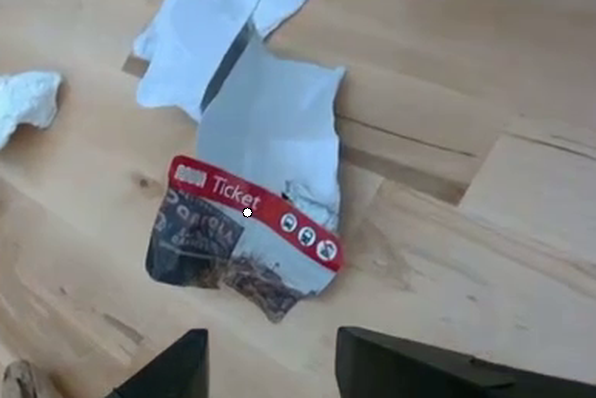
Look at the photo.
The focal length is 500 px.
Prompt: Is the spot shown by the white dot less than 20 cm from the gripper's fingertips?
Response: Yes.

